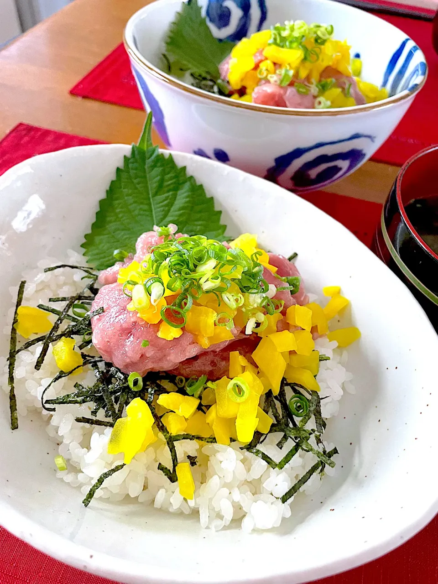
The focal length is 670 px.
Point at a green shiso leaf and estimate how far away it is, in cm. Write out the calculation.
Pixel: (149, 203)
Endpoints: (82, 244), (194, 179)
Span in the image = √((194 − 82)² + (244 − 179)²) = 129 px
Actual span ≈ 4.6 cm
Distance from the camera = focal length × actual span / span in the image = 670 × 4.6 / 129 = 23.9 cm
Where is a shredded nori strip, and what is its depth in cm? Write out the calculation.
Pixel: (13, 358)
Endpoints: (12, 429), (20, 282)
Span in the image = √((20 − 12)² + (429 − 282)²) = 147 px
Actual span ≈ 4.3 cm
Distance from the camera = focal length × actual span / span in the image = 670 × 4.3 / 147 = 19.6 cm
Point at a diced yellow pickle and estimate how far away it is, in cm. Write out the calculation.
Pixel: (132, 431)
Endpoints: (124, 462), (145, 402)
Span in the image = √((145 − 124)² + (462 − 402)²) = 64 px
Actual span ≈ 1.7 cm
Distance from the camera = focal length × actual span / span in the image = 670 × 1.7 / 64 = 17.8 cm
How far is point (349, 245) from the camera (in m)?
0.221
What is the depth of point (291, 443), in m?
0.195
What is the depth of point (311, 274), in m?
0.229
